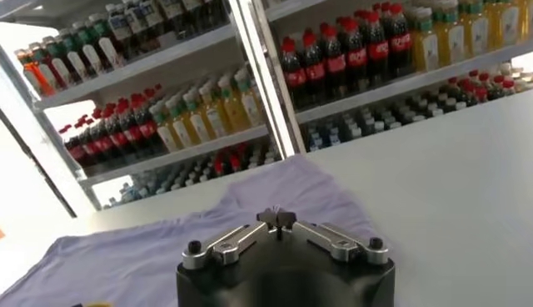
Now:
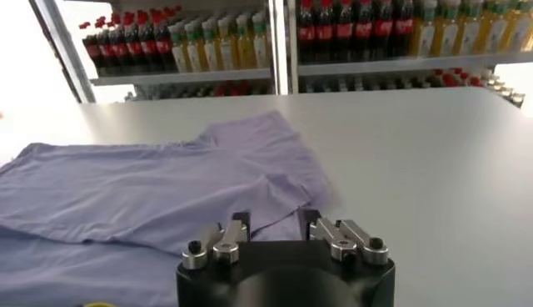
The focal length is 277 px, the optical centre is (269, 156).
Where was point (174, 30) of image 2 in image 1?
[156, 110]
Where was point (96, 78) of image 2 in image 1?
[85, 178]
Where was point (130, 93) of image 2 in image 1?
[126, 185]
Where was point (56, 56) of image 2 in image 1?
[36, 167]
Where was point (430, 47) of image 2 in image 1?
[438, 57]
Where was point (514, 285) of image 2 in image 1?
out of view
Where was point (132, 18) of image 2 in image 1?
[113, 109]
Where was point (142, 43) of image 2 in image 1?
[126, 132]
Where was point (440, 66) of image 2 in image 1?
[452, 74]
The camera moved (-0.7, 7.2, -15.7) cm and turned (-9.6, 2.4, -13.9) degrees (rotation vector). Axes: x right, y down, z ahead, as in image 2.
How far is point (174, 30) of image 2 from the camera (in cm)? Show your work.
Match in image 1: (156, 110)
Lens distortion: small
With the camera's turn undone = (156, 110) rotated by (9.6, -2.4, 13.9) degrees = (157, 30)
Shift in x = 157 - 174 = -17 px
Pixels from centre = 157 - 269 = -112 px
Depth = (focal length * move right - pixels from centre * move ahead) / shift = (277 * (-0.7) - (-112) * (-15.7)) / (-17) = (-193.9 - 1758.4) / (-17) = -1952.3 / (-17) = 114.8 cm
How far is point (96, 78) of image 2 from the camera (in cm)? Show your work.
Match in image 1: (85, 178)
Lens distortion: small
With the camera's turn undone = (85, 178) rotated by (9.6, -2.4, 13.9) degrees = (71, 83)
Shift in x = 71 - 96 = -25 px
Pixels from centre = 71 - 269 = -198 px
Depth = (focal length * move right - pixels from centre * move ahead) / shift = (277 * (-0.7) - (-198) * (-15.7)) / (-25) = (-193.9 - 3108.6) / (-25) = -3302.5 / (-25) = 132.1 cm
